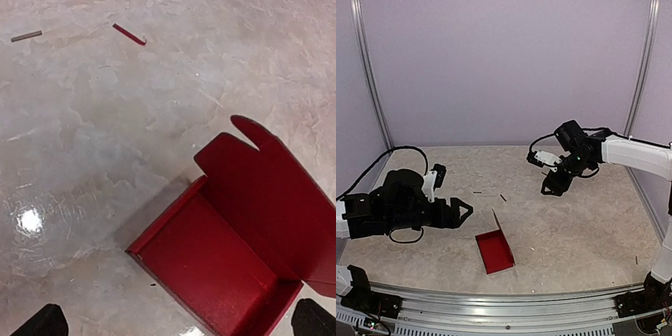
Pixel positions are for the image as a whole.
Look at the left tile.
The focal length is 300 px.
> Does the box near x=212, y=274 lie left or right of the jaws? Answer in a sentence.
To line up with the box near x=212, y=274, the gripper must shift right.
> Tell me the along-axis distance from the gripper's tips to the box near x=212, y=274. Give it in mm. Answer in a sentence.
Counting only the direction the gripper points, the box near x=212, y=274 is ahead of the jaw tips by 109 millimetres.
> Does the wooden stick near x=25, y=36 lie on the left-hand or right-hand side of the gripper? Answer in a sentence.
In the photo, the wooden stick near x=25, y=36 is found to the left of the gripper.
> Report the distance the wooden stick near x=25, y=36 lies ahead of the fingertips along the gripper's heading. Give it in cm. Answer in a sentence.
In the pointing direction, the distance still to close between the jaws and the wooden stick near x=25, y=36 is 21.0 centimetres.
